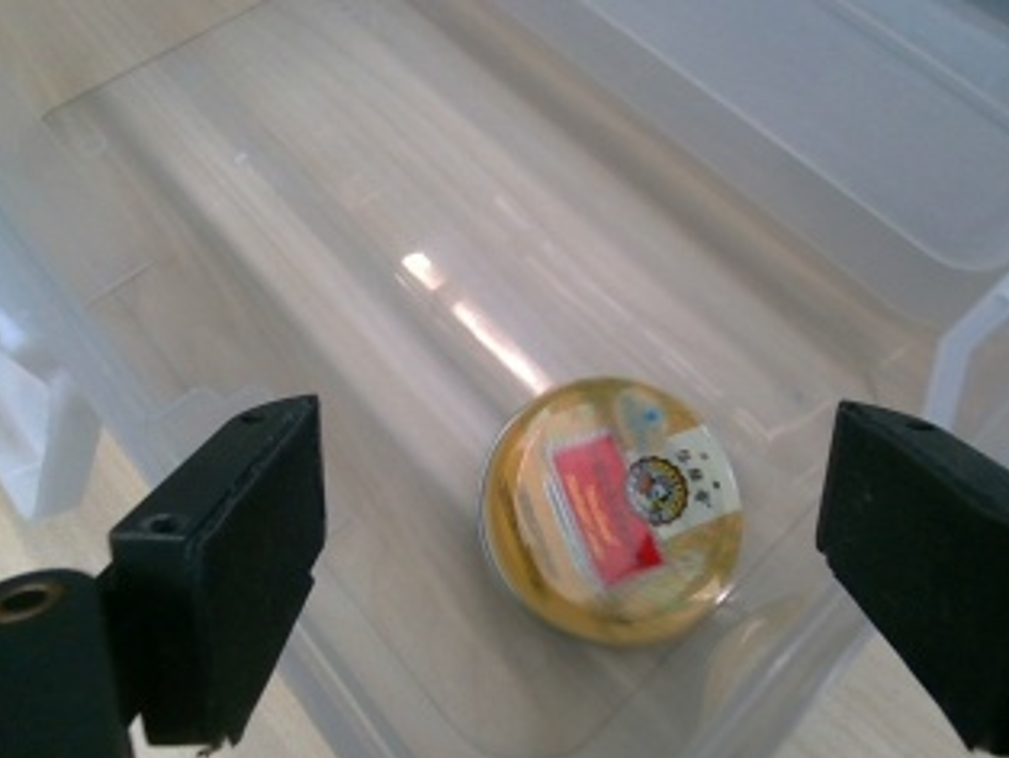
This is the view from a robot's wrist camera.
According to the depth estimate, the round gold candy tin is 7.4 in from the camera.
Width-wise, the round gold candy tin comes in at 2.7 in.
